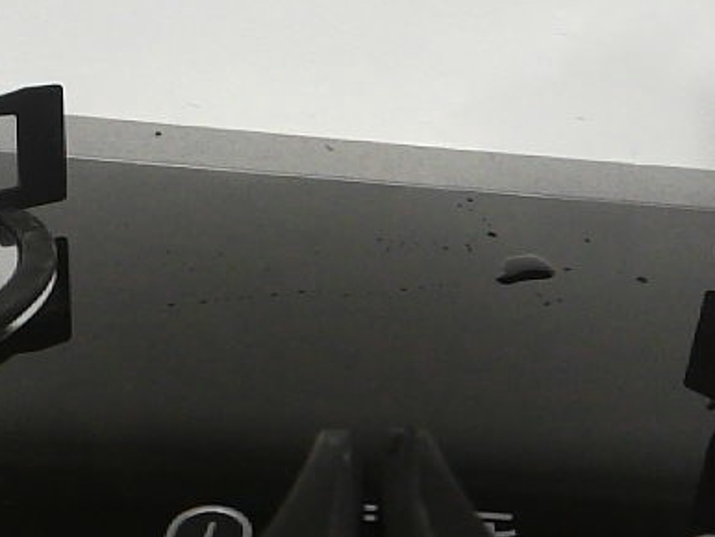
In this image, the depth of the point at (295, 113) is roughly 0.563 m.
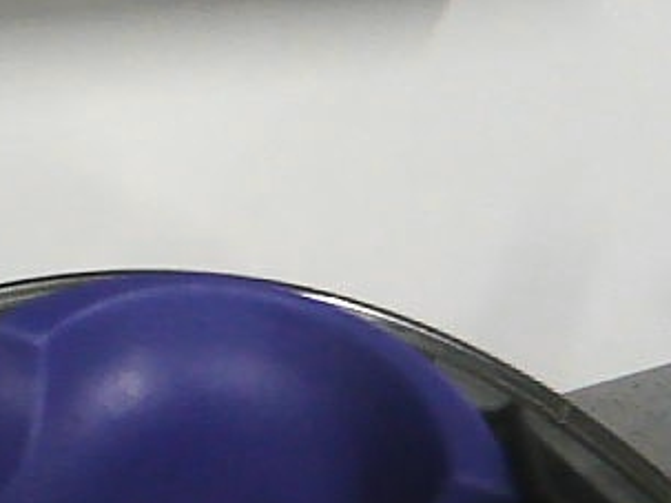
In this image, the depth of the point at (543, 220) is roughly 0.616 m.
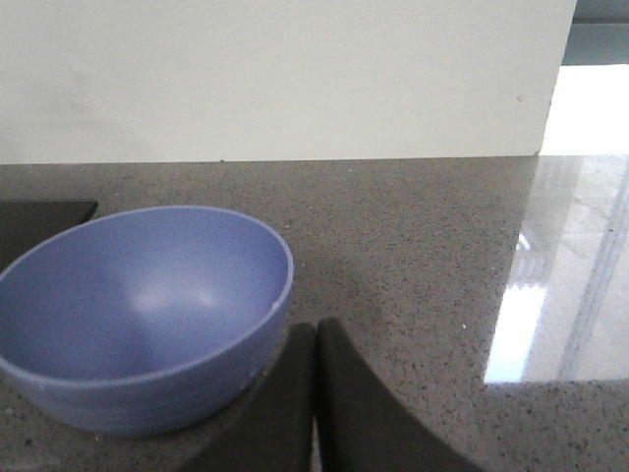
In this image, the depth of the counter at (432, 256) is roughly 0.391 m.
